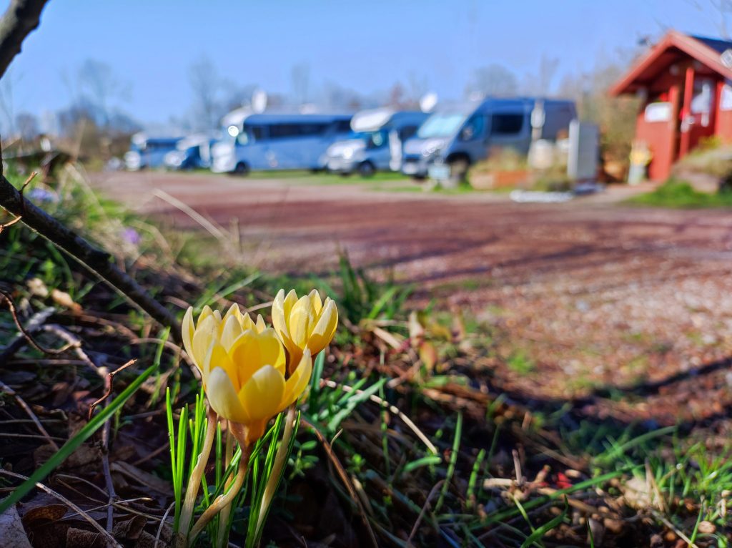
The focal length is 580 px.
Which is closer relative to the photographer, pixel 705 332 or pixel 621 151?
pixel 705 332

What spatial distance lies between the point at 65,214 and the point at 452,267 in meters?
3.47

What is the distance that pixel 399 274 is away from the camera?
5.08 meters

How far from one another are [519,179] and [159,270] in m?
14.0

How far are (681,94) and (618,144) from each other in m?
2.78

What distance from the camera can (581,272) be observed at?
5.15 meters

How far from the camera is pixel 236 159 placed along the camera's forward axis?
90.2ft

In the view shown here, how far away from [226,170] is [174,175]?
13.5ft

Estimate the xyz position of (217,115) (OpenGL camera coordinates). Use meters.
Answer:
(-18.46, 19.70, -71.62)

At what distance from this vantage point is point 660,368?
3049 millimetres

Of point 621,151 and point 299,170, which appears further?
point 299,170

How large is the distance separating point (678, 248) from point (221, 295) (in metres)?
5.88

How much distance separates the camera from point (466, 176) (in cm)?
1728

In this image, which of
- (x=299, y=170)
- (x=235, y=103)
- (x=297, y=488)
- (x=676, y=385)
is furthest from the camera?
(x=235, y=103)

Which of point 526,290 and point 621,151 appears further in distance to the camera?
point 621,151

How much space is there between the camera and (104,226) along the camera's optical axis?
3.26 metres

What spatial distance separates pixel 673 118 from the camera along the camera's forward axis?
15.8 metres

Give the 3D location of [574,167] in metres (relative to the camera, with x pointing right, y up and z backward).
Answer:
(5.42, 2.76, -14.98)

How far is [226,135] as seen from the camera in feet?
105

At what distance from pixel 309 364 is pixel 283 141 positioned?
93.0ft

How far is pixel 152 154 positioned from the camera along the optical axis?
40.6 m

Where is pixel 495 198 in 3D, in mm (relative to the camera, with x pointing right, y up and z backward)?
(2991, 1748, -13344)

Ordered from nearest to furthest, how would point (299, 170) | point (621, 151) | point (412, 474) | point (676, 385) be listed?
point (412, 474) < point (676, 385) < point (621, 151) < point (299, 170)
